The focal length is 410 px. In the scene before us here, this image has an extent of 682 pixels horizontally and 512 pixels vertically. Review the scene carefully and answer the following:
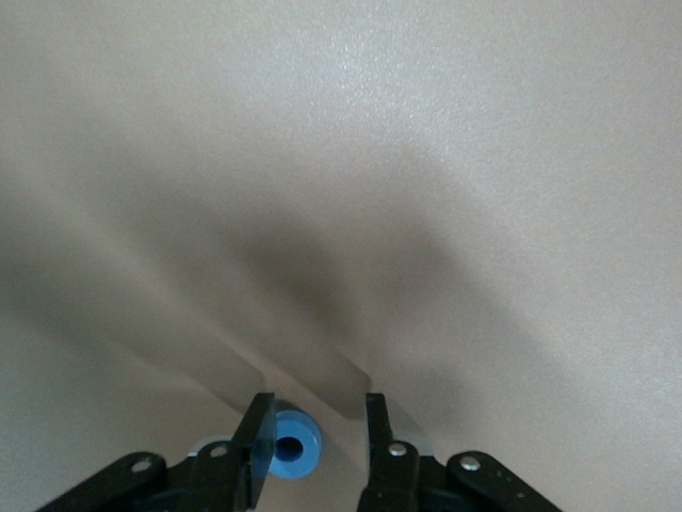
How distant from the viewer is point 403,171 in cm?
13.9

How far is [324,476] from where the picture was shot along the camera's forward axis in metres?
0.170

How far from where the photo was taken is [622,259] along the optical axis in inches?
5.65

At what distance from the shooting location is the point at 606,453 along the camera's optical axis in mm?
163

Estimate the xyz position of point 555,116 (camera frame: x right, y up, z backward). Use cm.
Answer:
(6.9, 4.7, -13.3)

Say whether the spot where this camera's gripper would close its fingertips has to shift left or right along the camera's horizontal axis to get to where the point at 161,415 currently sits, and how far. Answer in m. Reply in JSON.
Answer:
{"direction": "left", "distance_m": 0.063}

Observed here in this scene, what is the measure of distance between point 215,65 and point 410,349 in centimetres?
11.9

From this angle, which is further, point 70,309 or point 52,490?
point 52,490

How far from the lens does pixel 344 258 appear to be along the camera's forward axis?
0.482ft

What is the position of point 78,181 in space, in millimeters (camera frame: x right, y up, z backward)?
(-93, 28, -143)

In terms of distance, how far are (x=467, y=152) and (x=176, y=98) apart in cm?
9.8

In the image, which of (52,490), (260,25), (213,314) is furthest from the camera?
(52,490)

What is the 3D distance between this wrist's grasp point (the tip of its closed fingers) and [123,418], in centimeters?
7.9

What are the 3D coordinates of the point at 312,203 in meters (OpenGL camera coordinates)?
(-0.011, 0.020, -0.142)

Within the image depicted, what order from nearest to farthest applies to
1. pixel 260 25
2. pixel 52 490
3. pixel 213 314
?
pixel 260 25 < pixel 213 314 < pixel 52 490

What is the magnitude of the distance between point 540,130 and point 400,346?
88mm

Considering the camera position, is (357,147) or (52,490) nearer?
(357,147)

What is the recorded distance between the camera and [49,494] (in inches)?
6.94

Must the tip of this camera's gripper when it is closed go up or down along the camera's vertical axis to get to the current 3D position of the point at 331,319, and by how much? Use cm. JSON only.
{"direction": "up", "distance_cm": 4.1}

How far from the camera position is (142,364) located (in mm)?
160

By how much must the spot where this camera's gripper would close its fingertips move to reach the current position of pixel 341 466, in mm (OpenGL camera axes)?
(9, -22, -4)

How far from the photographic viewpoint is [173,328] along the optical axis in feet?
0.510

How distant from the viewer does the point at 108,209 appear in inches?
5.72

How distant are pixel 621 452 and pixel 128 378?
19.7 centimetres

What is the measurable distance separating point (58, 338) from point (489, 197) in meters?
0.169

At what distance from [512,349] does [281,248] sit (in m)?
0.093
